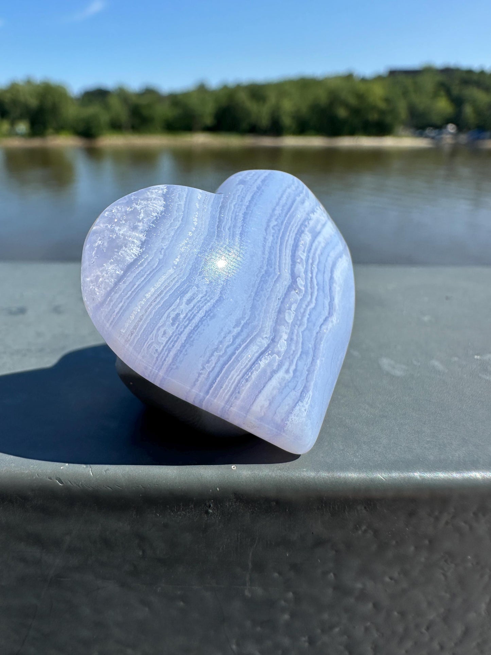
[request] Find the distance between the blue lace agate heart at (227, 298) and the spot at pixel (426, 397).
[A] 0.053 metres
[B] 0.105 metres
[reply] [A] 0.053 metres
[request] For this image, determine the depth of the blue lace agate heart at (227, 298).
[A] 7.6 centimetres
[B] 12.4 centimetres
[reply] [B] 12.4 centimetres
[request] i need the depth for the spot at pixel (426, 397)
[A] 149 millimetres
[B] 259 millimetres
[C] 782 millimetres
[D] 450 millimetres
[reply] [A] 149 millimetres
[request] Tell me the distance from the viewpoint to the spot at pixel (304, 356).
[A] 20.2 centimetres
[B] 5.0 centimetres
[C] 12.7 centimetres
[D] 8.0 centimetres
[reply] [C] 12.7 centimetres
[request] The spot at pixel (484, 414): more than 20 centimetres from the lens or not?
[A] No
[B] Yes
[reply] [A] No
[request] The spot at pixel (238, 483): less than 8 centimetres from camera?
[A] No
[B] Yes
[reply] [A] No
